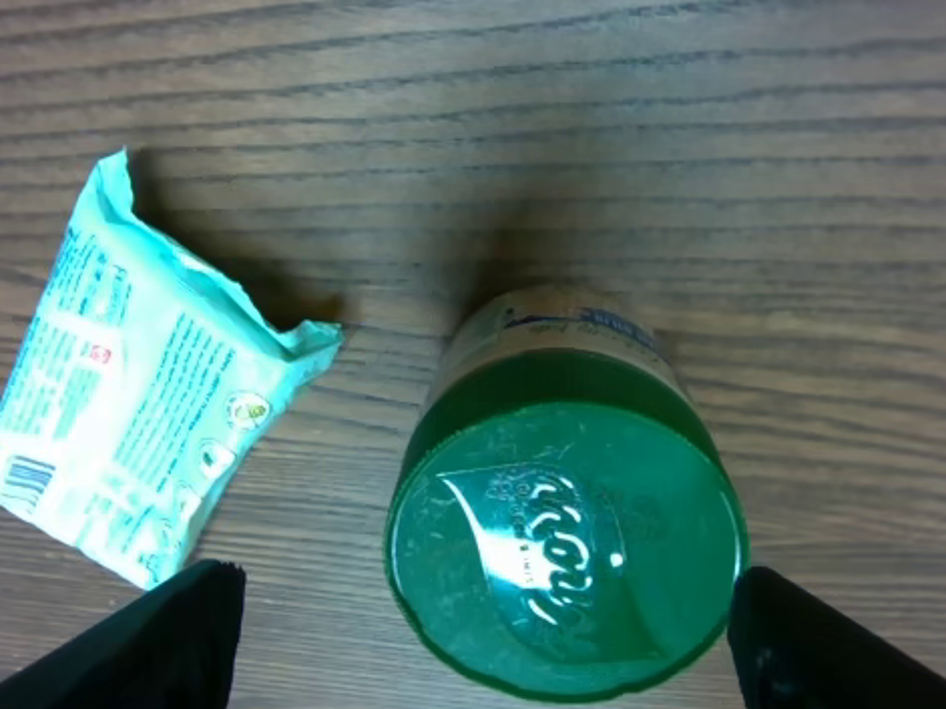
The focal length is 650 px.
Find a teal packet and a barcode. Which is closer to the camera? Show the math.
Teal packet: at (157, 372), depth ≈ 17.5 cm
Barcode: at (27, 479), depth ≈ 19.7 cm
Depths: 17.5 < 19.7
Answer: teal packet
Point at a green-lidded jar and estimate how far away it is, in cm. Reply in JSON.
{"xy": [567, 539], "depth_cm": 10.9}
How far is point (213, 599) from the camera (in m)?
0.088
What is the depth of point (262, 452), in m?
0.209
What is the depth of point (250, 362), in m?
0.164
